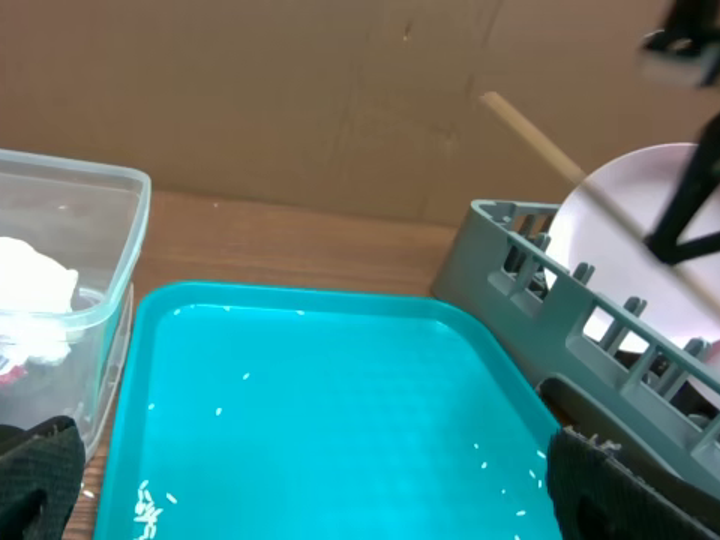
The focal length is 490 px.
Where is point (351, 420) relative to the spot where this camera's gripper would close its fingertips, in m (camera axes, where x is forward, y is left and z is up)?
(0.235, -0.003, -0.068)

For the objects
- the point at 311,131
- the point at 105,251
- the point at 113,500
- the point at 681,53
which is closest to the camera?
the point at 113,500

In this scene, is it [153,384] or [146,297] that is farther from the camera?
[146,297]

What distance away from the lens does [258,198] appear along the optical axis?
1.987 feet

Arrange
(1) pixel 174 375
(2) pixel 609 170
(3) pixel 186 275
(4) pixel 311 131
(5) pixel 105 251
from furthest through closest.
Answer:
(4) pixel 311 131, (2) pixel 609 170, (3) pixel 186 275, (5) pixel 105 251, (1) pixel 174 375

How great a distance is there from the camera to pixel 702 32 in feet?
0.875

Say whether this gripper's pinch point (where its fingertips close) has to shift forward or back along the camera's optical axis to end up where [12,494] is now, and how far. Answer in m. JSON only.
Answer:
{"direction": "back", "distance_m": 0.025}

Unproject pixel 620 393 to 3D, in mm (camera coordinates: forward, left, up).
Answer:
(360, -184, -88)

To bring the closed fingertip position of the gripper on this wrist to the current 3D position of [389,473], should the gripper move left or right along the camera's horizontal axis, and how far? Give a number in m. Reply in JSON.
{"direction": "right", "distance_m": 0.027}

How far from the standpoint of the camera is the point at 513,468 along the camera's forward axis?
334mm

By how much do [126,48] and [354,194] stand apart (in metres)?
0.309

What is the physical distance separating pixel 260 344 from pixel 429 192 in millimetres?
376

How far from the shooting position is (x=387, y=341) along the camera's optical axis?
42.1cm

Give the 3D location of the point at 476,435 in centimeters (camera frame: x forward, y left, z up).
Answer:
(35.1, -8.1, -11.7)

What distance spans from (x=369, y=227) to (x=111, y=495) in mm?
452

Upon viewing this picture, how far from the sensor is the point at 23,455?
0.236 ft

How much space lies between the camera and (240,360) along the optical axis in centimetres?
35.0

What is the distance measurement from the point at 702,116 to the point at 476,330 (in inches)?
20.74

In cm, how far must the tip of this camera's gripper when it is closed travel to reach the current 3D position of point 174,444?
21.5

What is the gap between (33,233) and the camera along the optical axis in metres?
0.341

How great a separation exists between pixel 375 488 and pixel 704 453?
8.24 inches

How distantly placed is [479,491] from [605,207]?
31.0 cm

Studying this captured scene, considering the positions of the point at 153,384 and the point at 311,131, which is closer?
the point at 153,384

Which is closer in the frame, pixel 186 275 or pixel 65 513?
pixel 65 513

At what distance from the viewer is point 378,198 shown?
0.648 metres

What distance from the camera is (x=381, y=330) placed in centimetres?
43.2

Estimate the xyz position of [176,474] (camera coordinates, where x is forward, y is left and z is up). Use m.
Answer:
(0.257, 0.100, -0.112)
